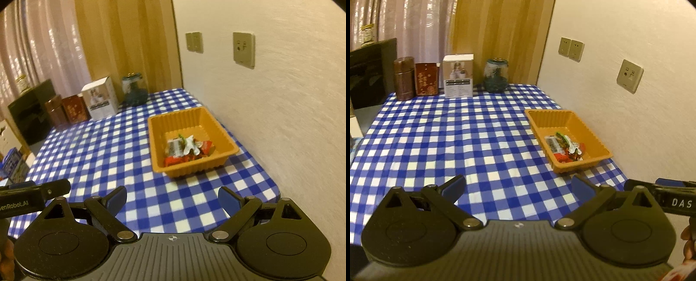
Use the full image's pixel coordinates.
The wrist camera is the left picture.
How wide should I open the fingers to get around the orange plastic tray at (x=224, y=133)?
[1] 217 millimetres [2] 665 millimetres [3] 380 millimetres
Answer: 1
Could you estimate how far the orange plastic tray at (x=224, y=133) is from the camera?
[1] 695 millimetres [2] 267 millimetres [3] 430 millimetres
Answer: 3
